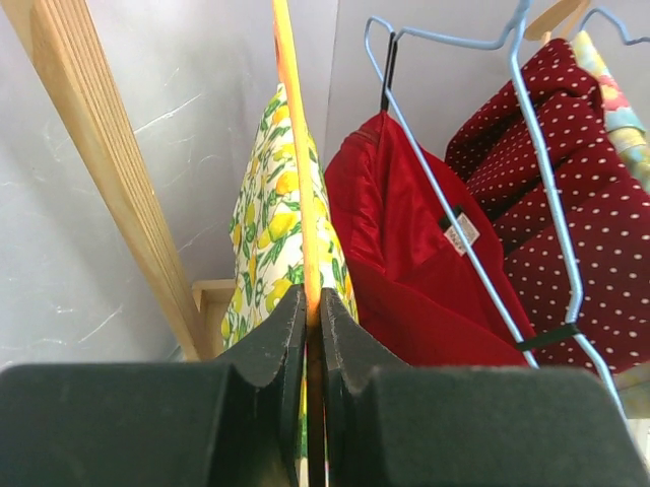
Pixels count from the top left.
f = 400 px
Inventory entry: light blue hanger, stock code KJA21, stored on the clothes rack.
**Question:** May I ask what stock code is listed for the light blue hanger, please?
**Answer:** The stock code listed for the light blue hanger is KJA21.

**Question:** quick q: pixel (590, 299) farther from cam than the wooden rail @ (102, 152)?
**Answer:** yes

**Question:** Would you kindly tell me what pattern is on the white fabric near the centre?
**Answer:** It has a print of yellow lemons with green leaves.

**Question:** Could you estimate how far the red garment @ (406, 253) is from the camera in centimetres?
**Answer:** roughly 40.7cm

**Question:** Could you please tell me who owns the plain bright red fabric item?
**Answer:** I'm sorry, but the photo doesn't show who owns it, so I can't tell.

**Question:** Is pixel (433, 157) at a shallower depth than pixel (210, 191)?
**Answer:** yes

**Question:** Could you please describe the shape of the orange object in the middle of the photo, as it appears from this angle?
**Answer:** Long, narrow and slightly curved

